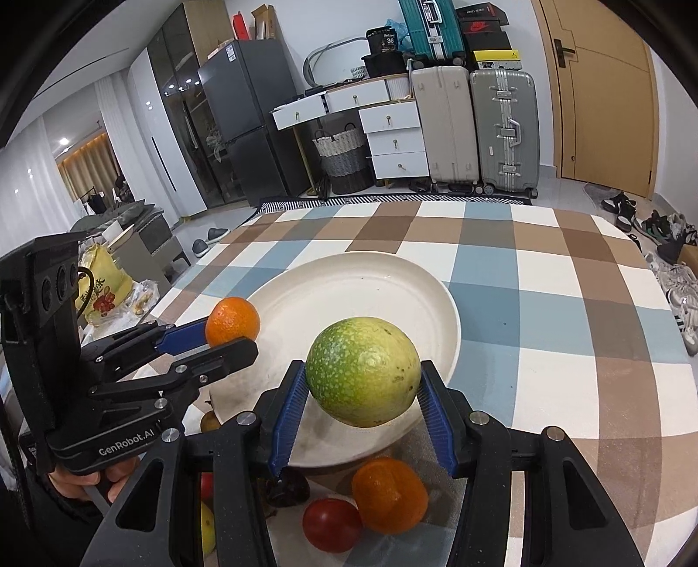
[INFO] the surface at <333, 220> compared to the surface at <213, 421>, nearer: the surface at <213, 421>
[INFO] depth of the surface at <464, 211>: 35.9 centimeters
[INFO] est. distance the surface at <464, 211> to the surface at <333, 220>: 21.0 centimeters
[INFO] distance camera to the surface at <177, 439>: 6.0 centimeters
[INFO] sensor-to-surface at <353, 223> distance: 40.1 centimeters
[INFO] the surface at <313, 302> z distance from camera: 27.3 centimeters
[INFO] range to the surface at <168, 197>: 309.9 centimeters
